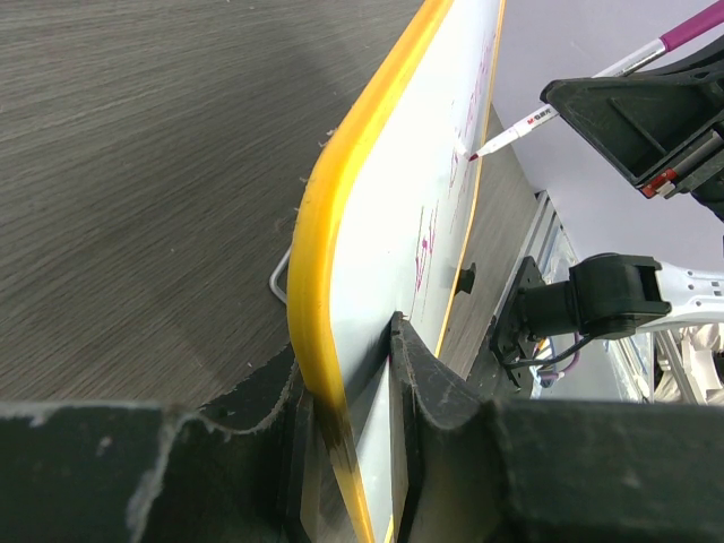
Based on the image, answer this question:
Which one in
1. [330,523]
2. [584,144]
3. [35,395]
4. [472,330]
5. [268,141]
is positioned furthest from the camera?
[584,144]

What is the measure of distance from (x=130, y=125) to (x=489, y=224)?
17.08 inches

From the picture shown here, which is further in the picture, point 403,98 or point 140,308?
point 140,308

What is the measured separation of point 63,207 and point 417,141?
0.171m

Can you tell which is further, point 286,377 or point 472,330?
point 472,330

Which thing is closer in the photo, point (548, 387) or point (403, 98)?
point (403, 98)

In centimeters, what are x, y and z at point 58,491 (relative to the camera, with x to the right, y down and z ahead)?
(-2.2, 1.6, 3.2)

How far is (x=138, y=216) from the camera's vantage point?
23.1 centimetres

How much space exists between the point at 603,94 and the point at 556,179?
1.681ft

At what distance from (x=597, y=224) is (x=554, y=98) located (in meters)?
0.566

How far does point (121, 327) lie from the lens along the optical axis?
0.211 meters

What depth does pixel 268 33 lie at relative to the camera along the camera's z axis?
341mm

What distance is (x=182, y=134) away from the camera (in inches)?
10.32

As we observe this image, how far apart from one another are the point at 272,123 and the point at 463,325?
0.267 meters

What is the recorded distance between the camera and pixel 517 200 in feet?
2.184

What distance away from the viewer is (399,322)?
0.457 feet

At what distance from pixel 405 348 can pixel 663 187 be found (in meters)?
0.249

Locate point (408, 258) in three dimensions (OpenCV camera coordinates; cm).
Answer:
(1.6, -0.6, 15.9)

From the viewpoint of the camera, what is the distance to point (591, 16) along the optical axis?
602 millimetres

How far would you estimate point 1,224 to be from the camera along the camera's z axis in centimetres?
18.6

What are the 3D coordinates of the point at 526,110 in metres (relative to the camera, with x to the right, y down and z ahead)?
(0.260, -0.260, 0.702)

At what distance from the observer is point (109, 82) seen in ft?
0.773

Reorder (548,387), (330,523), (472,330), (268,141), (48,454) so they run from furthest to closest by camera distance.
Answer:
(548,387)
(472,330)
(268,141)
(330,523)
(48,454)
